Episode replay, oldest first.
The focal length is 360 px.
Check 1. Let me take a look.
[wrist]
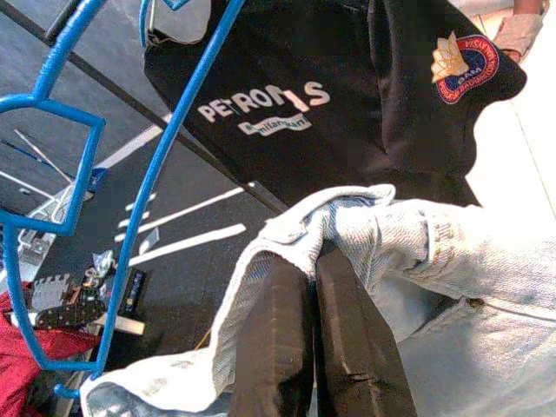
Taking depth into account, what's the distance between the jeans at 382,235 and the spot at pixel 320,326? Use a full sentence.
The distance from the jeans at 382,235 to the spot at pixel 320,326 is 4.5 centimeters.
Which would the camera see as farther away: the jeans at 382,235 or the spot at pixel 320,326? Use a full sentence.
Of the jeans at 382,235 and the spot at pixel 320,326, the one farther from the camera is the jeans at 382,235.
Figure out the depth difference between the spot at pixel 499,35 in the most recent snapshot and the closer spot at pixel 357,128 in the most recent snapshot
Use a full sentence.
The depth gap between the spot at pixel 357,128 in the most recent snapshot and the farther spot at pixel 499,35 in the most recent snapshot is 57.4 centimeters.
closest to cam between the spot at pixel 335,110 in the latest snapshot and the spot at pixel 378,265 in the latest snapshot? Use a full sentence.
Between the spot at pixel 335,110 in the latest snapshot and the spot at pixel 378,265 in the latest snapshot, the one that comes first in depth is the spot at pixel 378,265 in the latest snapshot.
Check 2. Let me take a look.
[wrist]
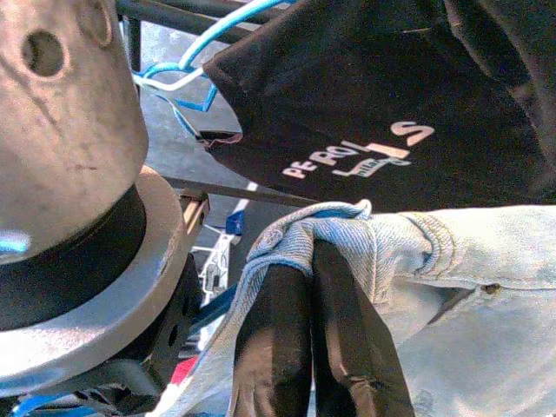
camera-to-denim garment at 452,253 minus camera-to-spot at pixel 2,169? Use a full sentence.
The offset in depth of the denim garment at 452,253 relative to the spot at pixel 2,169 is 3.0 centimeters.
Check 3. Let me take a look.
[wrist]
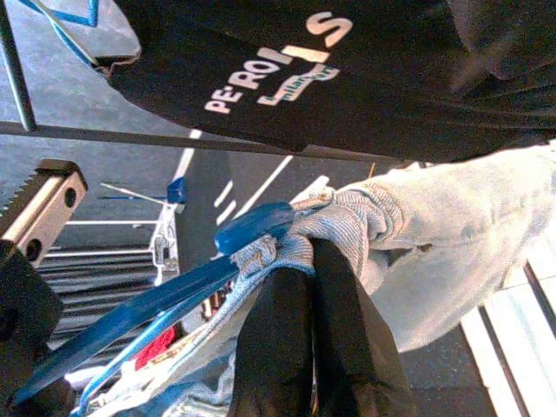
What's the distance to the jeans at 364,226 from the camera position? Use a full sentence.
Looking through the camera, the jeans at 364,226 are about 10.7 centimeters away.
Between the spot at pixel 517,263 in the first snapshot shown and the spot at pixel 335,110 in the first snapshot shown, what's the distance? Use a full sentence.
A string stretched from the spot at pixel 517,263 in the first snapshot shown to the spot at pixel 335,110 in the first snapshot shown would measure 36.2 centimeters.
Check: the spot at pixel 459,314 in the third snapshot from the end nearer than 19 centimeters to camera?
Yep
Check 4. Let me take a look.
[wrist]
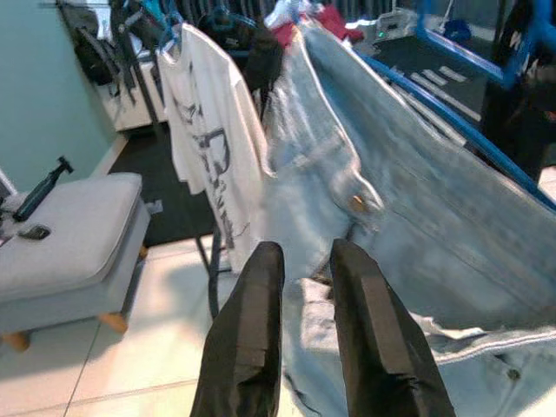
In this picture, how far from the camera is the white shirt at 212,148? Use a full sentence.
In this image, the depth of the white shirt at 212,148 is roughly 73.3 centimeters.
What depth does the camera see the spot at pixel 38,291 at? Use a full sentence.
The camera sees the spot at pixel 38,291 at a depth of 87.6 centimeters.
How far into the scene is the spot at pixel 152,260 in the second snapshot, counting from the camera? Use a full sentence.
The spot at pixel 152,260 in the second snapshot sits 9.2 centimeters from the camera.
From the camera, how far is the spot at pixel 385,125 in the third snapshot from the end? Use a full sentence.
The camera is separated from the spot at pixel 385,125 in the third snapshot from the end by 33.1 centimeters.
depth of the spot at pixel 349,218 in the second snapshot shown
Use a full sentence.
The distance between the lens and the spot at pixel 349,218 in the second snapshot shown is 10.5 centimeters.
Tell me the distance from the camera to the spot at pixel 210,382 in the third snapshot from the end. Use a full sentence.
The range from the camera to the spot at pixel 210,382 in the third snapshot from the end is 10.8 centimeters.
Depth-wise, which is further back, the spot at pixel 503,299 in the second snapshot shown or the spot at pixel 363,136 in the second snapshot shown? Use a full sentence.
Of the two, the spot at pixel 503,299 in the second snapshot shown and the spot at pixel 363,136 in the second snapshot shown, the farther is the spot at pixel 363,136 in the second snapshot shown.
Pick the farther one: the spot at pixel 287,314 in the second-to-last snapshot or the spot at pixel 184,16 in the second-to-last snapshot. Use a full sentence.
Between the spot at pixel 287,314 in the second-to-last snapshot and the spot at pixel 184,16 in the second-to-last snapshot, the one lying at greater depth is the spot at pixel 184,16 in the second-to-last snapshot.
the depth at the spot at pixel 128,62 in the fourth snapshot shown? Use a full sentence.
The camera sees the spot at pixel 128,62 in the fourth snapshot shown at a depth of 67.0 centimeters.
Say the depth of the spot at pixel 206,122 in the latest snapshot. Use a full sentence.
The depth at the spot at pixel 206,122 in the latest snapshot is 70.2 centimeters.
